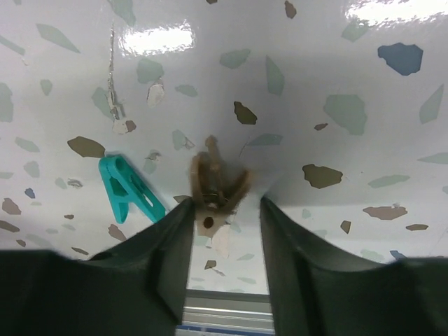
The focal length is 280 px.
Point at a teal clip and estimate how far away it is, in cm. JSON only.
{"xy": [129, 190], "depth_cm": 14.2}
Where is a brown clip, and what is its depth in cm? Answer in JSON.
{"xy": [217, 183], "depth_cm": 14.1}
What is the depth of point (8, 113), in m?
0.128
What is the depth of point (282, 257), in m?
0.085
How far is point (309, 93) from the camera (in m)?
0.102
